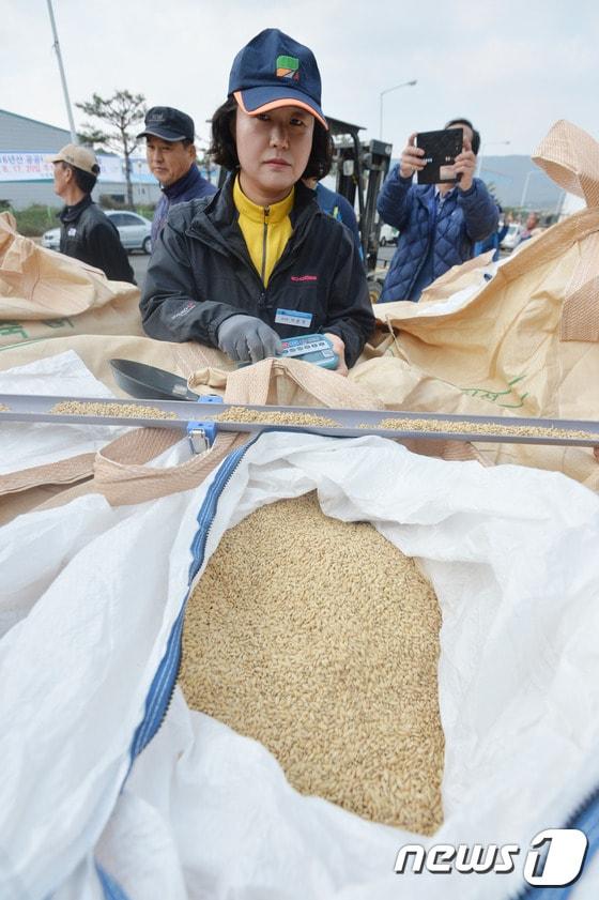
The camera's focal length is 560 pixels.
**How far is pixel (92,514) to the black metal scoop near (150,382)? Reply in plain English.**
Just about 43.7 centimetres.

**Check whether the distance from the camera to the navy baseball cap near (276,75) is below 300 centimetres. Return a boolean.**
True

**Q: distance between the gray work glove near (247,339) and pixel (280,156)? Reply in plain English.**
That's roughly 42.8 centimetres.

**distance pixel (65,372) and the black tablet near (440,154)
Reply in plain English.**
I get 147.0 centimetres.

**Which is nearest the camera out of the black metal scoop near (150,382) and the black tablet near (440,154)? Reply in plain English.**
The black metal scoop is the nearer one.

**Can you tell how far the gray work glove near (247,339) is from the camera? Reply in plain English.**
I'd say 117.9 centimetres.

